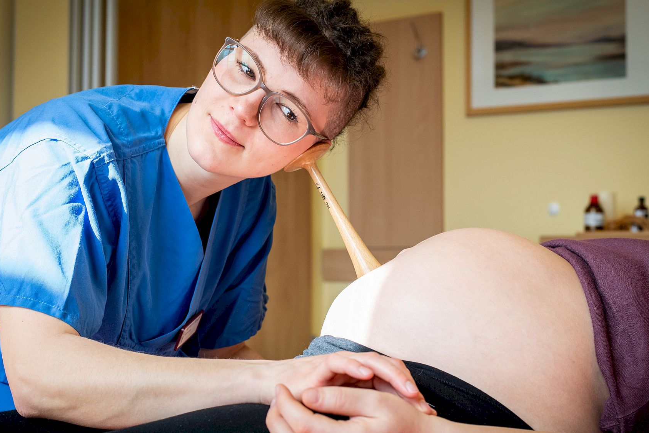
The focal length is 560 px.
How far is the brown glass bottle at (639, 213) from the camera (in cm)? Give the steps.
Opposite edges: (643, 196), (636, 231)
Physical span ≈ 20.1 cm
Apparent span = sqrt((643 - 636)^2 + (231 - 196)^2) = 36 px
Depth = focal length * physical span / apparent span = 560 * 20.1 / 36 = 312.7 cm
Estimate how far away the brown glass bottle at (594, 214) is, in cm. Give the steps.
Opposite edges: (594, 193), (594, 230)
Physical span ≈ 20.6 cm
Apparent span = 230 - 193 = 37 px
Depth = focal length * physical span / apparent span = 560 * 20.6 / 37 = 311.8 cm
